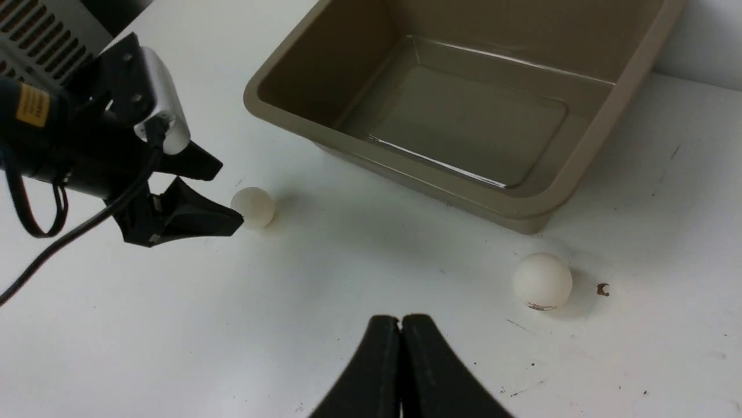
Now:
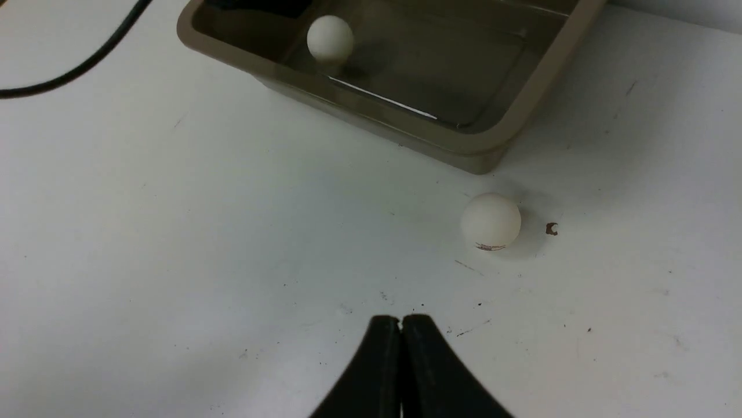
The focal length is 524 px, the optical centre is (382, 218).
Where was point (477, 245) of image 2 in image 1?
[529, 304]
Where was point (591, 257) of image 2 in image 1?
[644, 318]
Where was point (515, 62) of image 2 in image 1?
[559, 127]
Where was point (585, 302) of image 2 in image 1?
[640, 364]
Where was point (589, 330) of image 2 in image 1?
[644, 392]
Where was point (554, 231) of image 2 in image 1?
[605, 292]
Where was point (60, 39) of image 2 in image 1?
hidden
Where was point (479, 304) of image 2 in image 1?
[531, 364]
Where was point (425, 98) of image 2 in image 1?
[472, 160]
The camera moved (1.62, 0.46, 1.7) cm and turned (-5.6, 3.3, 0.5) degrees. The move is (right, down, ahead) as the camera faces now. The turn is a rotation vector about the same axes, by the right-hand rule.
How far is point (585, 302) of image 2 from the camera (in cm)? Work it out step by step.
In image 1: (640, 364)
Lens distortion: small
With the camera's turn undone = (640, 364) rotated by (5.6, -3.3, -0.5) degrees = (599, 305)
Shift in x = 599 - 585 = 14 px
Pixels from centre = 599 - 382 = 217 px
Depth = (focal length * move right - pixels from centre * move ahead) / shift = (524 * 1.62 - 217 * 1.7) / 14 = (848.88 - 368.9) / 14 = 479.98 / 14 = 34.3 cm
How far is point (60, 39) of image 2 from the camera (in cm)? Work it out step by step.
In image 1: hidden, so can't triangulate
Estimated depth ≈ 62.5 cm
